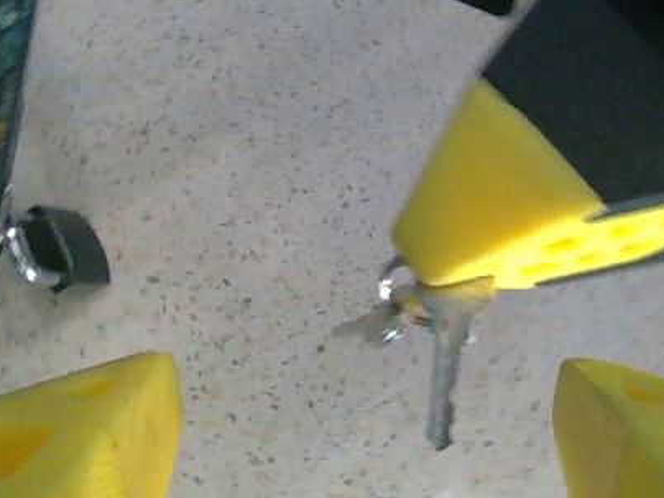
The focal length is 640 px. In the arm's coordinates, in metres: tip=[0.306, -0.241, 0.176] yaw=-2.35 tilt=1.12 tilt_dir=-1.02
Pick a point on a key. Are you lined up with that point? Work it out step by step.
Key: at (452, 306)
Going straight down, the gripper lands at: (157, 496)
Offset right in the image ≈ 0.028 m
Offset up in the image ≈ 0.023 m
Image right, in the arm's axes = (cos(yaw), sin(yaw)) = (cos(-2.35), sin(-2.35)) = (-0.703, -0.711)
Image up, in the arm's axes = (-sin(yaw), cos(yaw)) = (0.711, -0.703)
Move = offset right × image right + offset up × image up = 0.028 × (-0.703, -0.711) + 0.023 × (0.711, -0.703) = (-0.003, -0.036) m
Target = tip + move = (0.306, -0.241) + (-0.003, -0.036) = (0.303, -0.277) m
Distance to move = √((-0.003)² + (-0.036)²) = 0.036 m
Lined up (within 0.02 m)? 0.036 ≥ 0.02, so no
